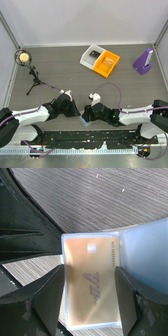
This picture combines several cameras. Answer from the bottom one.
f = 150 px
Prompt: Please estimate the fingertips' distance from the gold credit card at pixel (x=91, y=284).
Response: 15 millimeters.

